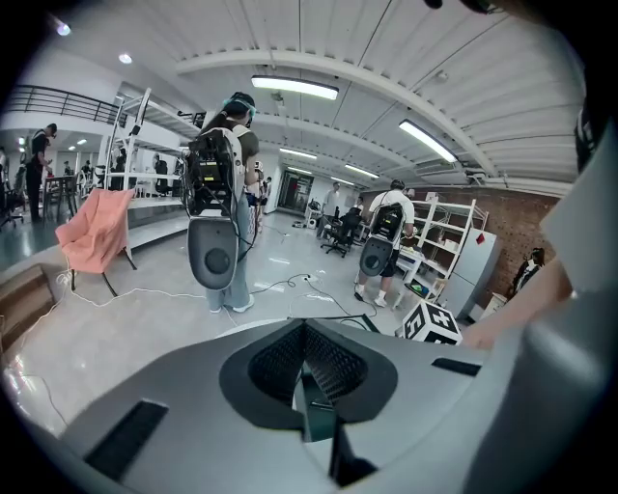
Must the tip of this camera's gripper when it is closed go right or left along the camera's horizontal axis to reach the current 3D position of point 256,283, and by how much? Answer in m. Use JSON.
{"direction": "left", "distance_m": 0.592}

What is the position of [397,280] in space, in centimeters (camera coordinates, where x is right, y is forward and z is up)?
(194.1, 276.2, -70.7)

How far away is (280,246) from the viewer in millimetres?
3000

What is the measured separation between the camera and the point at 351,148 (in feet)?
11.488

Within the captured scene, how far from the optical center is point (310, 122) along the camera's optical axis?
276.9 cm

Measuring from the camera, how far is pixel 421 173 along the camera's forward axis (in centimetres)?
293.4

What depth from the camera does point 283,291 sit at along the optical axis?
5.313 feet

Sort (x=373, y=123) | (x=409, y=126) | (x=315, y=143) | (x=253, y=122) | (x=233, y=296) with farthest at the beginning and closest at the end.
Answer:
(x=315, y=143) > (x=253, y=122) > (x=373, y=123) > (x=409, y=126) > (x=233, y=296)

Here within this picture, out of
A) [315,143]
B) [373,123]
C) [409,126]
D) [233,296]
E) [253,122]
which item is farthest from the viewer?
[315,143]

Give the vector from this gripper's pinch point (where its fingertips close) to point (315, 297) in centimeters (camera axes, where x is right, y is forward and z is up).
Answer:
(10.1, 154.7, -54.2)

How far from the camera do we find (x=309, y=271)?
2236mm

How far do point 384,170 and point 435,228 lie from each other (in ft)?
7.947

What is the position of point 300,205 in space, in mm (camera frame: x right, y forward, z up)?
(-194, 5271, 1530)

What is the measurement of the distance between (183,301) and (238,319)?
555mm

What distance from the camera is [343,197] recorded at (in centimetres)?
490.9

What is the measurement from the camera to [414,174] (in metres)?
3.321

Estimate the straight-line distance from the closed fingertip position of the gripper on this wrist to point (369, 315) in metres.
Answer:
1.766

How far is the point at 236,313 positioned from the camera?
1149mm

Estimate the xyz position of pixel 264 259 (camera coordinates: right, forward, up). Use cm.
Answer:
(-67.0, 227.3, -19.1)

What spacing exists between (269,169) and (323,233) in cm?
301.7

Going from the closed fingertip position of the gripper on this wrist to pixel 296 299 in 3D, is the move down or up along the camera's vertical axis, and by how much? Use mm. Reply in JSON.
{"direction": "down", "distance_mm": 526}

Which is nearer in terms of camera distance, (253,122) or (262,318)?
(262,318)

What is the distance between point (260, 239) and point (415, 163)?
4.345 m

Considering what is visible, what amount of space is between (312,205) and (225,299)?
4387 mm

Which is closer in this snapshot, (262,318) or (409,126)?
(262,318)

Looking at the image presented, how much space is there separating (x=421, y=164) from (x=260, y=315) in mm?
4575

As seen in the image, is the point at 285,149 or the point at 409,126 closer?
the point at 409,126
